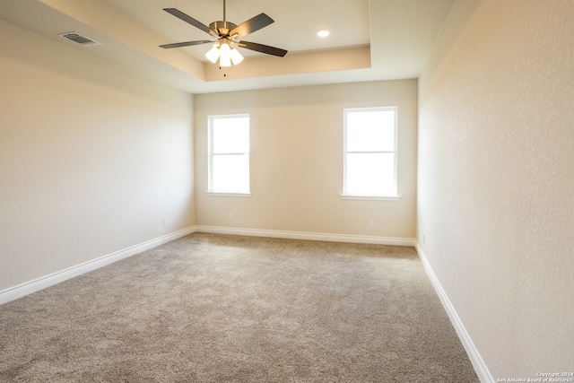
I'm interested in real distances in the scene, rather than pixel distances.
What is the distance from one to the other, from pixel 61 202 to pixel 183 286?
1.66 m

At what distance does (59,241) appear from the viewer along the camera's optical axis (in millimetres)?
3297

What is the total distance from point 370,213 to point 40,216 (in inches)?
170

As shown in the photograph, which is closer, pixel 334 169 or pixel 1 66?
pixel 1 66

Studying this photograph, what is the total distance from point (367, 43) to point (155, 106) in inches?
128

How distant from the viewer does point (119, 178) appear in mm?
4055

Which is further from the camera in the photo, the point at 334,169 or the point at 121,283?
the point at 334,169

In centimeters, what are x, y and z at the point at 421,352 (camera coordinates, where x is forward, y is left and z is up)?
(204, -92, -110)

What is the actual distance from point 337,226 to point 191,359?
3.45 meters

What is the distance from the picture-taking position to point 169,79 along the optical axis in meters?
4.59

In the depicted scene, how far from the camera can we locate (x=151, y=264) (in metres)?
3.90

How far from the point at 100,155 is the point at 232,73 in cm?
222

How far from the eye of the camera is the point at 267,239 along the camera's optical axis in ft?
17.1

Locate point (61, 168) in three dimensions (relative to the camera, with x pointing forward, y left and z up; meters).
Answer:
(3.28, 2.48, 0.26)

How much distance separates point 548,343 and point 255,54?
14.3 feet

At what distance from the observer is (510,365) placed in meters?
1.42

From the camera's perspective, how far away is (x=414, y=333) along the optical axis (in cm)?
227

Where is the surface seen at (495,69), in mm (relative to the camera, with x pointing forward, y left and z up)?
(1624, -1136, 664)

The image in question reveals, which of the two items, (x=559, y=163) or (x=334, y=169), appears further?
(x=334, y=169)

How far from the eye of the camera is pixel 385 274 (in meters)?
3.51

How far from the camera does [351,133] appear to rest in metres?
4.98

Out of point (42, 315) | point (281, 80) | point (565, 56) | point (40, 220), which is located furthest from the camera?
point (281, 80)

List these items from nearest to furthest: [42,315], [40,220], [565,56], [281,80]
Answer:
1. [565,56]
2. [42,315]
3. [40,220]
4. [281,80]
